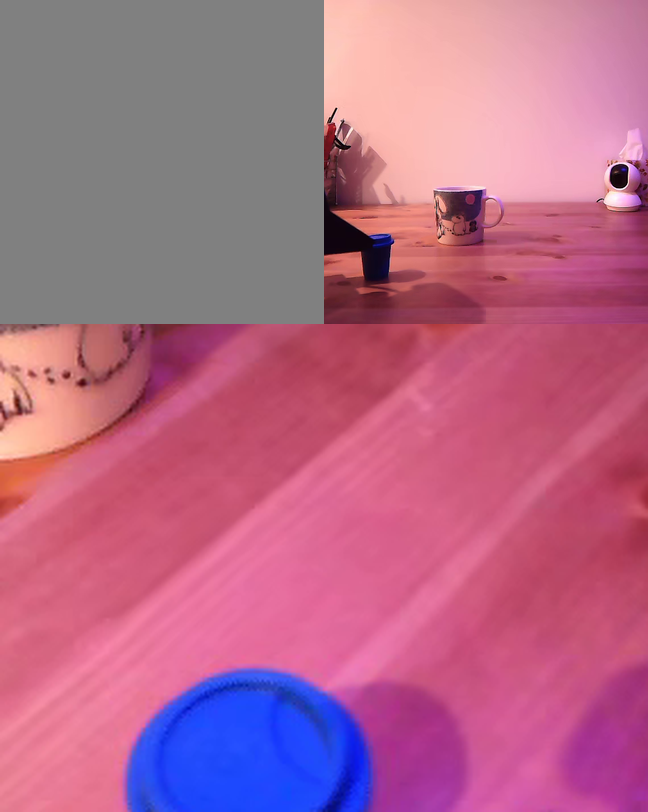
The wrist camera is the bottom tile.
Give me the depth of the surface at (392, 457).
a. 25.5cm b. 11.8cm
a. 25.5cm

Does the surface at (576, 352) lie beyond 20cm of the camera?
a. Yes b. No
a. Yes

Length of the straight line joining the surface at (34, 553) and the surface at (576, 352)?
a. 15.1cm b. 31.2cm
a. 15.1cm

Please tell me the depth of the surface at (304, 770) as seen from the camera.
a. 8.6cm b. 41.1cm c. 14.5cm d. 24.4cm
c. 14.5cm

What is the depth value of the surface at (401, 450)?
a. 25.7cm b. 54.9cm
a. 25.7cm

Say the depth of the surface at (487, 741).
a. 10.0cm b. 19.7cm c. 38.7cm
b. 19.7cm

